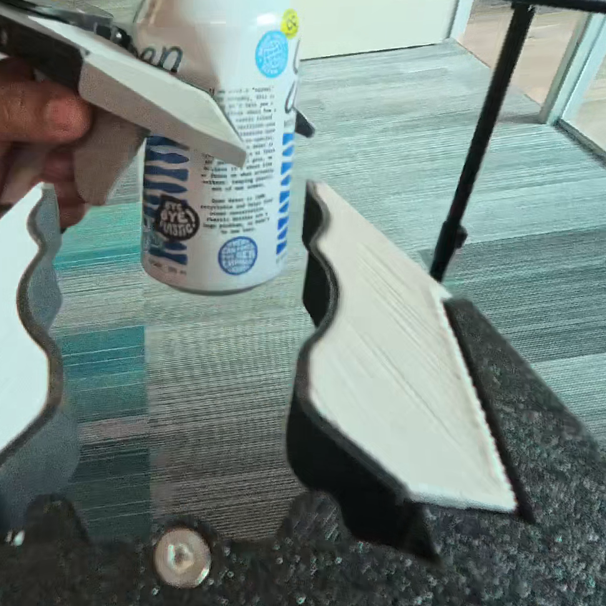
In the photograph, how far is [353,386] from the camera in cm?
8.1

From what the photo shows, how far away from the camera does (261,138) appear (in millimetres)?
171

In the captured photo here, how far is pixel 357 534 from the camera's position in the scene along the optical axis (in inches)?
3.04

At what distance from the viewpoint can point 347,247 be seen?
11.1cm

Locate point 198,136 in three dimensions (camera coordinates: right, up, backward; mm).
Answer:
(-33, 53, -150)

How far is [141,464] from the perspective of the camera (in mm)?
1225

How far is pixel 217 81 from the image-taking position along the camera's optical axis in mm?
158

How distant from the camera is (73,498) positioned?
3.768ft

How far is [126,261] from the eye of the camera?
1.65m

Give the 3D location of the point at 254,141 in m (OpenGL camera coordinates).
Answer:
(-0.018, 0.057, -0.170)

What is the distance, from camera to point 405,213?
1.93m

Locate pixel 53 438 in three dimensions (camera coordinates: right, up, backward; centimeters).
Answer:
(-3.5, -1.9, -6.7)
